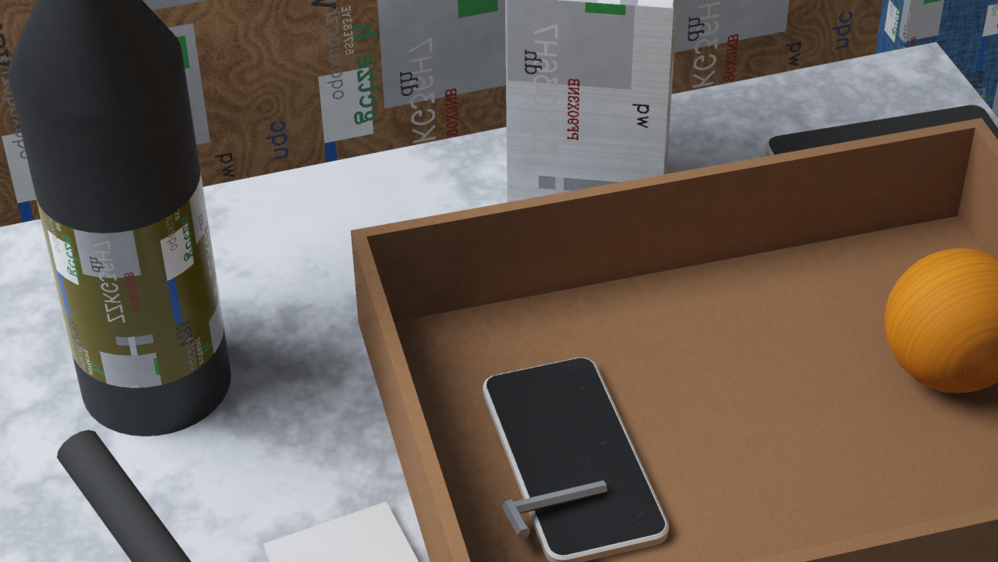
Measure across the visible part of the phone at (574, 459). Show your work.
True size ≈ 7.1 cm
Edges: (517, 482), (629, 438)
Size in the image = √((629 - 517)² + (482 - 438)²) = 120 px
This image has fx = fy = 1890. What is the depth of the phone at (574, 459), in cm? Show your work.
Distance from the camera = focal length · true size / size in the image = 1890 · 7.1 / 120 = 111.8 cm
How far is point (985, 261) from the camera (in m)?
1.065
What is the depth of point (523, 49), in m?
1.149
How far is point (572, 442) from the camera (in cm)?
106.7
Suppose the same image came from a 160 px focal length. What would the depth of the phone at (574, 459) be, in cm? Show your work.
Distance from the camera = focal length · true size / size in the image = 160 · 7.1 / 120 = 9.5 cm
